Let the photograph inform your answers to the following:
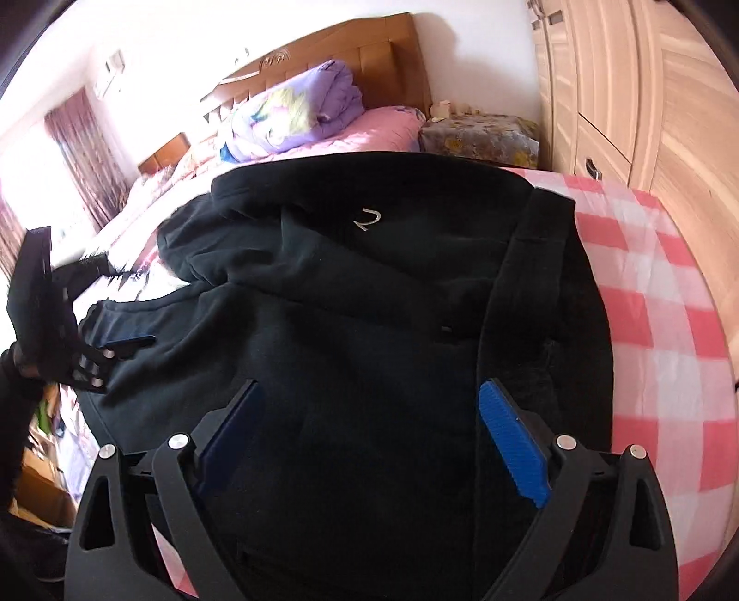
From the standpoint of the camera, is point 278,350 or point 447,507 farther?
point 278,350

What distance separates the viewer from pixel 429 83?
1.220 m

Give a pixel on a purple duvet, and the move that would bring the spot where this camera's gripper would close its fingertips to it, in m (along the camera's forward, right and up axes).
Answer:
[296, 111], offset (0.812, -0.311, 0.837)

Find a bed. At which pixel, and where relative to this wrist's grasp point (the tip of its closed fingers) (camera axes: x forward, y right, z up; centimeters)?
[370,130], offset (87.4, -0.9, 75.6)

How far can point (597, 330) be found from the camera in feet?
0.495

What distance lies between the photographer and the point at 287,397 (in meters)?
0.187

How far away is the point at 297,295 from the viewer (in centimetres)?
23.2

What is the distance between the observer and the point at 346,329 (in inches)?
8.00

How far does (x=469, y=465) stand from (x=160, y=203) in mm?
1952

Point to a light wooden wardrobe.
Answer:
(624,93)

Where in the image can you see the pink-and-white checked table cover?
[661,287]

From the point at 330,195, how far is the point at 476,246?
167mm

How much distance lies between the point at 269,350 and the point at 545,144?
4.966 feet

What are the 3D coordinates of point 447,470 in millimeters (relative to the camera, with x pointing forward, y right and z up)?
(133, 41, -87)

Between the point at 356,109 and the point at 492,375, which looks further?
the point at 356,109

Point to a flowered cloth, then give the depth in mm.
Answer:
(481,139), 1057 mm

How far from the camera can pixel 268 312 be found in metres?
0.230

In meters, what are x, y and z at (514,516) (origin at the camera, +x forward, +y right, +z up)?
(0.103, 0.071, -0.105)

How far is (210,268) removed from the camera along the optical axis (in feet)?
0.961

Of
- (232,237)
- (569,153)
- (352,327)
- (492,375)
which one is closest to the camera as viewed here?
(492,375)

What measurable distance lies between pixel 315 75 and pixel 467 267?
1269 mm

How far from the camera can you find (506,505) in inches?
4.23
